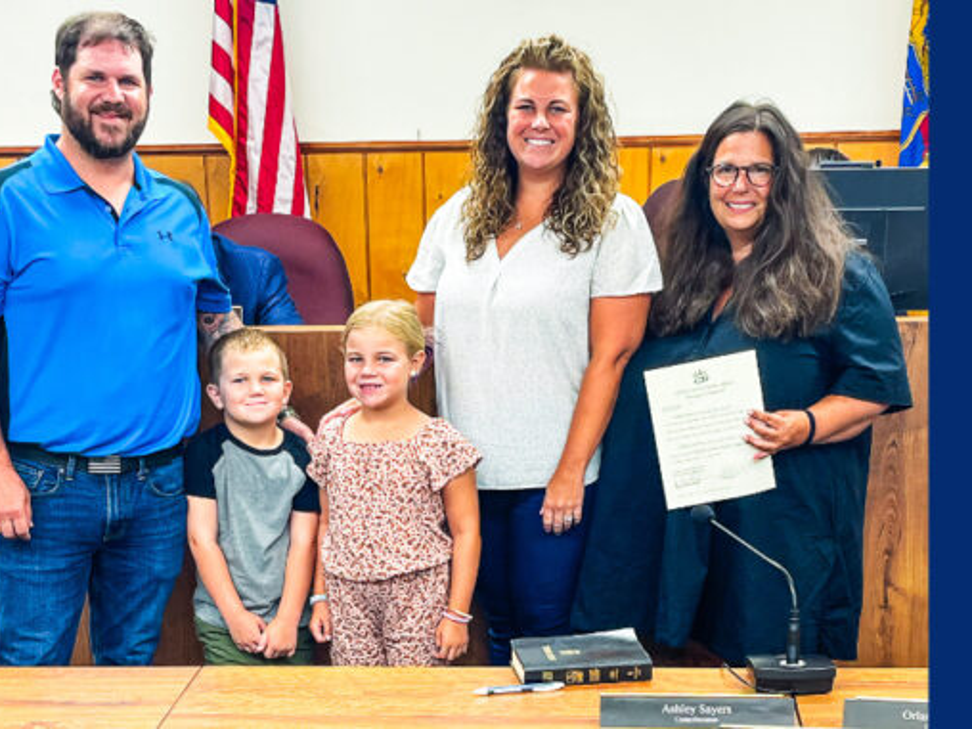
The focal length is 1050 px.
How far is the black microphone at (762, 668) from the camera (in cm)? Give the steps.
Edges: (710, 505), (777, 694)
Real size parallel to the image plane ≈ 28.1 cm
Size in the image = √((777 - 710)² + (694 - 505)²) = 201 px
Distance from the camera = focal length × real size / size in the image = 1050 × 28.1 / 201 = 146.8 cm
